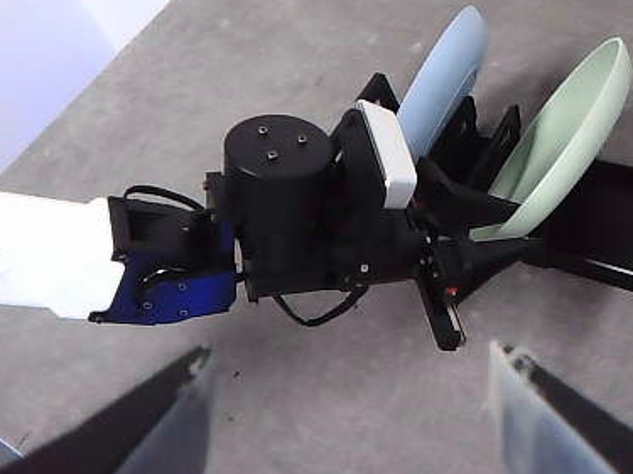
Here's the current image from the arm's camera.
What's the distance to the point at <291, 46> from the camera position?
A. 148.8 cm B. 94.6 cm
B
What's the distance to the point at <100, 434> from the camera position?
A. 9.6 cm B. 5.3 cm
A
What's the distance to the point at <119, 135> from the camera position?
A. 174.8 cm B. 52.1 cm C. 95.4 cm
C
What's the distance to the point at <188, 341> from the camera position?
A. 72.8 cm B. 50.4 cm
A
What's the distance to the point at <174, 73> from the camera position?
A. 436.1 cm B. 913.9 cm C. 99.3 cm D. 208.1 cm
C
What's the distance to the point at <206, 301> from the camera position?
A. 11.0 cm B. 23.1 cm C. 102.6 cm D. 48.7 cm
D
